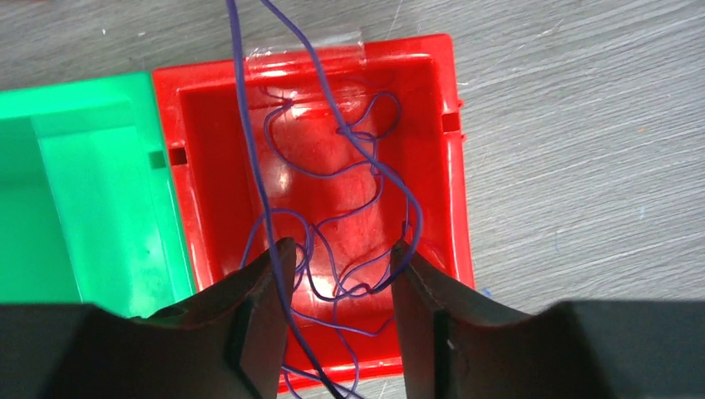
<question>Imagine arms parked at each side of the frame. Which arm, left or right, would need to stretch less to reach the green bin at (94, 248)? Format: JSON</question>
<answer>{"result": "left"}</answer>
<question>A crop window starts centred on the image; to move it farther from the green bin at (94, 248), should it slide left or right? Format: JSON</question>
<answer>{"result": "right"}</answer>
